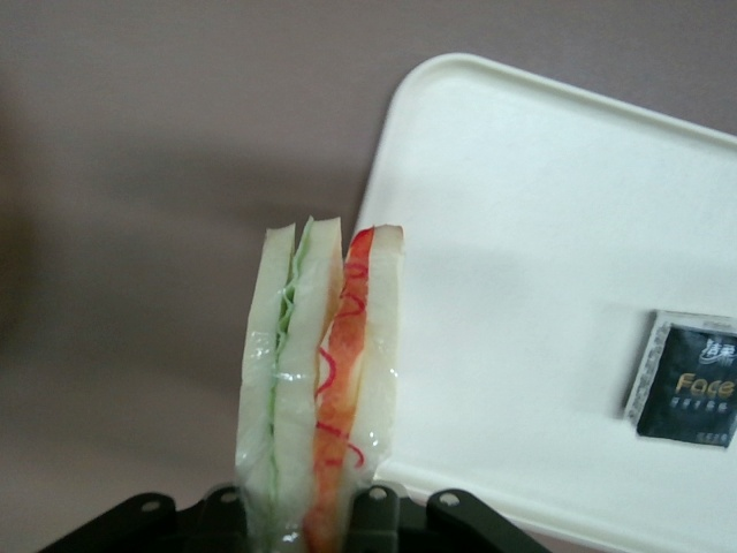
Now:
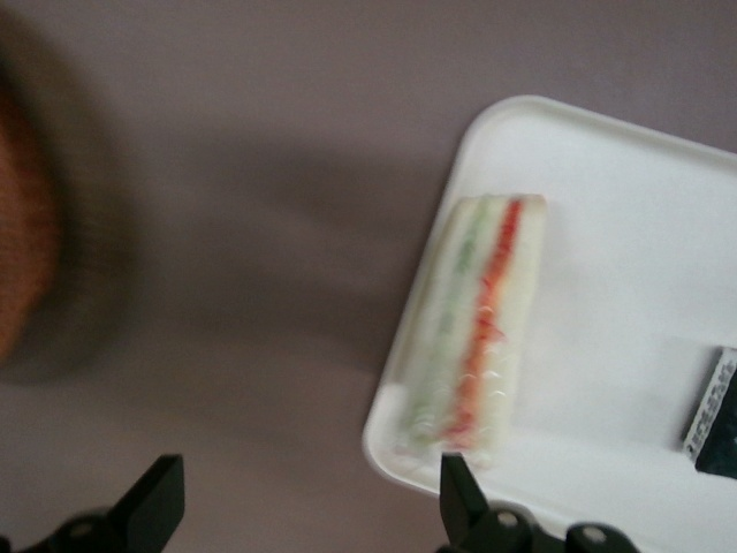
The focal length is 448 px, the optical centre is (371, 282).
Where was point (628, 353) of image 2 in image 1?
[568, 321]
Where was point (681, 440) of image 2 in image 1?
[622, 407]
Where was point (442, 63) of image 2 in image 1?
[366, 20]
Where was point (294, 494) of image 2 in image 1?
hidden
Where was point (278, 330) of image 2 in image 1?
[202, 318]
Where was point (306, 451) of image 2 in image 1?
hidden
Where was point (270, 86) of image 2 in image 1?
[178, 45]
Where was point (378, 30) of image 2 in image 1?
out of view
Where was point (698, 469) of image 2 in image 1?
[639, 434]
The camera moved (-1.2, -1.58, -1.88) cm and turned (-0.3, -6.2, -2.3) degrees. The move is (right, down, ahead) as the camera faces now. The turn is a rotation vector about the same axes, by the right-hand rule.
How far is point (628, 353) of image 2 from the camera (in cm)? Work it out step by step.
In image 1: (568, 321)
Lens distortion: small
Corrected for the turn = (568, 321) rotated by (0.3, 6.2, 2.3) degrees = (627, 330)
Disparity in y = 330 - 353 = -23 px
Pixels from centre = 330 - 282 = 48 px
Depth = (focal length × move down - pixels from centre × move ahead) / disparity = (448 × (-1.58) - 48 × (-1.88)) / (-23) = (-707.84 - (-90.24)) / (-23) = -617.6 / (-23) = 26.9 cm
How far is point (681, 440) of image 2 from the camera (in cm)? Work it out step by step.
In image 1: (622, 407)
Lens distortion: small
Corrected for the turn = (622, 407) rotated by (0.3, 6.2, 2.3) degrees = (684, 425)
Disparity in y = 425 - 440 = -15 px
Pixels from centre = 425 - 282 = 143 px
Depth = (focal length × move down - pixels from centre × move ahead) / disparity = (448 × (-1.58) - 143 × (-1.88)) / (-15) = (-707.84 - (-268.84)) / (-15) = -439 / (-15) = 29.3 cm
